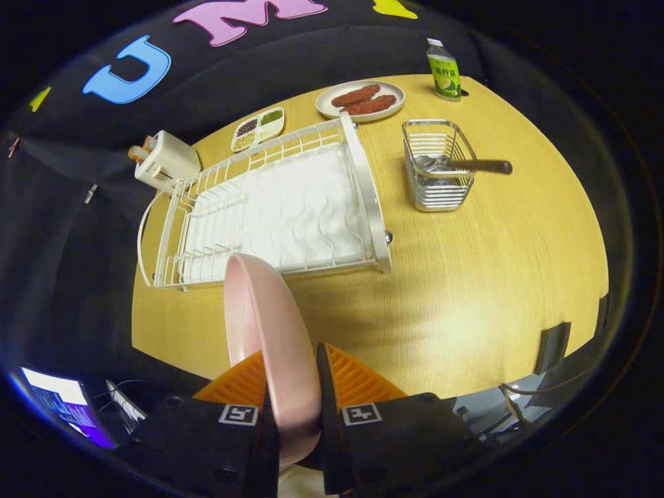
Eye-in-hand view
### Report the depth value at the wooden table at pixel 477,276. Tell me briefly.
It's 236mm away.

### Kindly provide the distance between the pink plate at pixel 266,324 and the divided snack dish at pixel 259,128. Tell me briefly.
Best guess: 573mm.

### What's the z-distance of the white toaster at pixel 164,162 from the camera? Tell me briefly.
Its depth is about 397mm.

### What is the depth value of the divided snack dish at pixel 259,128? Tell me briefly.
482mm.

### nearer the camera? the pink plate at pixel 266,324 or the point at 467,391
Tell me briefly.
The pink plate at pixel 266,324, I think.

